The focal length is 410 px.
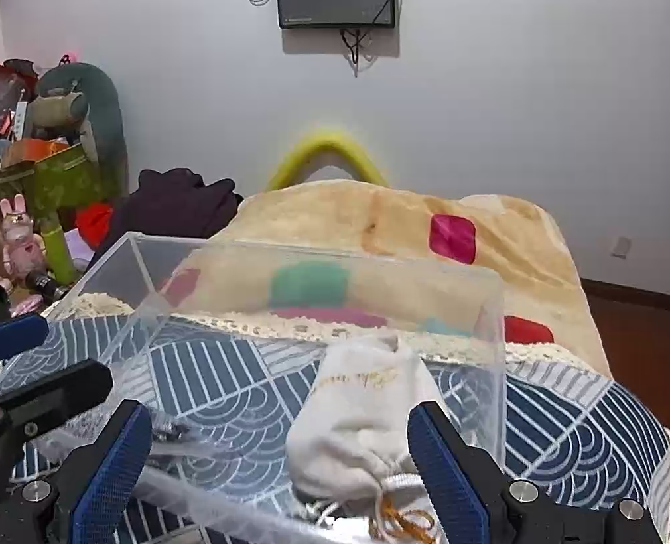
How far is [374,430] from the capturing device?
184 millimetres

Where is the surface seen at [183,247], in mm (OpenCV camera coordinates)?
(-105, -18, 274)

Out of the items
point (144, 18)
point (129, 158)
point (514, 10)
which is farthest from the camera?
point (129, 158)

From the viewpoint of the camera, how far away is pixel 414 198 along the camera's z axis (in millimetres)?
771

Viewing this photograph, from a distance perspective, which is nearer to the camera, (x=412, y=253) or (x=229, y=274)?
(x=229, y=274)

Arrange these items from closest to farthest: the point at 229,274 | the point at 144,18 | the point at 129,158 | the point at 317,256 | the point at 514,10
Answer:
the point at 317,256 → the point at 229,274 → the point at 514,10 → the point at 144,18 → the point at 129,158

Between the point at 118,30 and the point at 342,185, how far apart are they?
4.422ft

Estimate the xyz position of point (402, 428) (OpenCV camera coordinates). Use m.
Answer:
(0.034, 0.074, 0.186)

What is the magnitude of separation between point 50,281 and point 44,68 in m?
1.328

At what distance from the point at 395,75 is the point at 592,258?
3.635ft

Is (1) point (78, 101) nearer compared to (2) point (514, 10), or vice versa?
(2) point (514, 10)

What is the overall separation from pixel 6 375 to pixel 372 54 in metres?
1.444

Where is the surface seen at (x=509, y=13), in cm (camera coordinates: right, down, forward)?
(63.5, -90.1, 113.0)

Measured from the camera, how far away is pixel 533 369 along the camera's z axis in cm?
25.2

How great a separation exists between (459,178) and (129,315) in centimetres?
142.8

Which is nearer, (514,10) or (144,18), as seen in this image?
(514,10)

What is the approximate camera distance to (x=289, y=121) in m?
1.490

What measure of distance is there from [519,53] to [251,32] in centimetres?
96.7

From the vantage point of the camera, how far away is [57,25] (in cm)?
130.4

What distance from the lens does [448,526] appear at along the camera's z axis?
0.263ft

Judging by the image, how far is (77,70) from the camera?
4.431ft

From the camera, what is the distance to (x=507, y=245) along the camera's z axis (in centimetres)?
69.3

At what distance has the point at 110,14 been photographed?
128.6cm
